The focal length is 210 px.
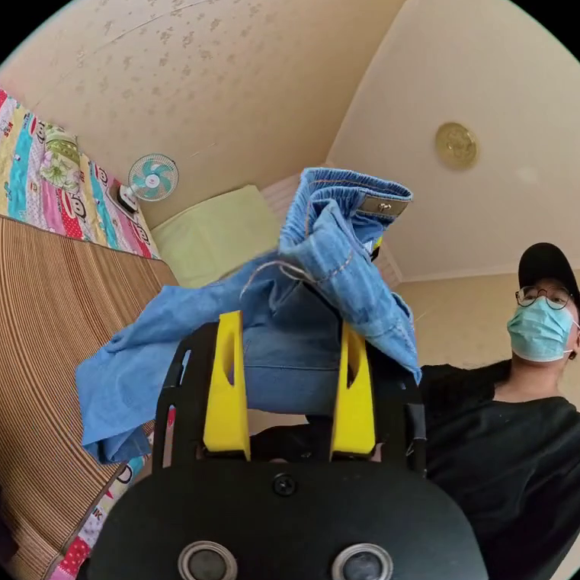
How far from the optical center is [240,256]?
240.3cm

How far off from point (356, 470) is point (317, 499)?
0.52 inches

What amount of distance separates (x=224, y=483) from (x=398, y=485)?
0.047m

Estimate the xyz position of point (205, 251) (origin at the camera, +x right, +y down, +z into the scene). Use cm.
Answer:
(-92.9, -43.5, 226.7)

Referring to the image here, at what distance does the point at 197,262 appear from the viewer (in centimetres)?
222.6

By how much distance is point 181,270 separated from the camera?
2172 millimetres

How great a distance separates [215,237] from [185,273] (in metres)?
0.517

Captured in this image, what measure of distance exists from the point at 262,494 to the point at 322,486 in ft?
0.051

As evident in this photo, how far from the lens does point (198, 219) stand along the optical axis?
2.277m

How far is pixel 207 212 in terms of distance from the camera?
232.7 cm

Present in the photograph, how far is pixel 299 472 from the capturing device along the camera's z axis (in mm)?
43

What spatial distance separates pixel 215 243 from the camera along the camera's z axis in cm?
231.9

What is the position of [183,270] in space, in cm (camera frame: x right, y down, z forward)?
(-115.3, -22.9, 217.8)

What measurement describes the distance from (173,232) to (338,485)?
2.587 meters

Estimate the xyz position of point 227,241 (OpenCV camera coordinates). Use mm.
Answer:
(-707, -555, 2377)

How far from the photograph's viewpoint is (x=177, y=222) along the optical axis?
218.3cm

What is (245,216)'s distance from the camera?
2.520 meters
